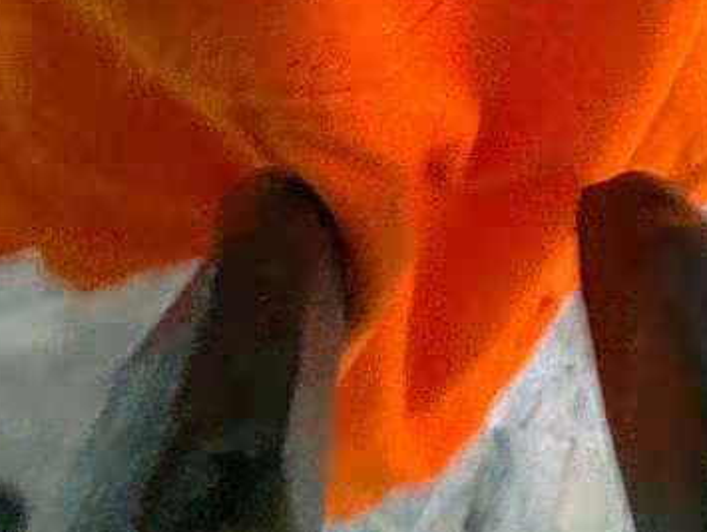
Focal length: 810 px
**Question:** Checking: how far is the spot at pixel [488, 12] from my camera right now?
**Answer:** 8.2 cm

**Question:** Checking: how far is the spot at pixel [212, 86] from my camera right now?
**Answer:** 7.4 cm

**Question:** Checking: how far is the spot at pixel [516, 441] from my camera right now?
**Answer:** 87.5 cm

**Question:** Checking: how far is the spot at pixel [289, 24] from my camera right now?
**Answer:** 6.9 cm

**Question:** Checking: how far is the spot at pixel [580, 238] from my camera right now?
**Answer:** 8.3 cm

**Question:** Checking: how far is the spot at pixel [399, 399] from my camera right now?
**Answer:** 11.7 cm

